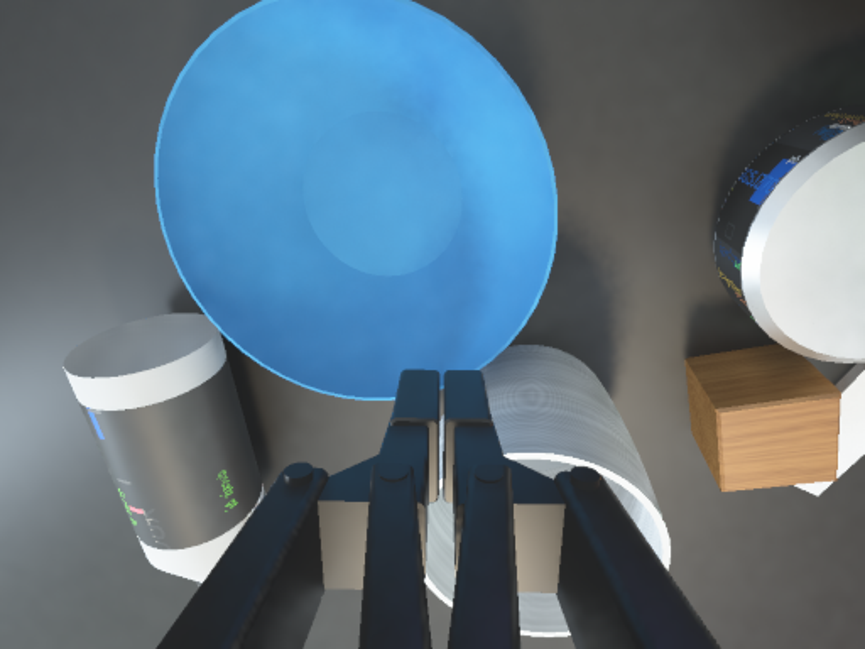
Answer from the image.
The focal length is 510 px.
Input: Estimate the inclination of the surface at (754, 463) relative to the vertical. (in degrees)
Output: 90°
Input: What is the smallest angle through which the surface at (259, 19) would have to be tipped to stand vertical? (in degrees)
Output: 12°
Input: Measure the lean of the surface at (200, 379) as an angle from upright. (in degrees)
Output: 19°
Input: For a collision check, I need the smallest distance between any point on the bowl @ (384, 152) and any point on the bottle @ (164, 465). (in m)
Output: 0.026 metres
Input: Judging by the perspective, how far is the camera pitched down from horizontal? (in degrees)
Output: 63°
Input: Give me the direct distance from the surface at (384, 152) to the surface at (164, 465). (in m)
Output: 0.160 metres
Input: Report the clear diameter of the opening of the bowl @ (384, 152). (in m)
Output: 0.133 metres
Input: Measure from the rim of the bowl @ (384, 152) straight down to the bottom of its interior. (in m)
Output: 0.047 metres
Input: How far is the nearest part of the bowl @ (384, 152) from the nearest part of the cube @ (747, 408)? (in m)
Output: 0.081 metres
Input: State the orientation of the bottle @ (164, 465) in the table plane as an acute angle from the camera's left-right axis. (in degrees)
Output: 86°
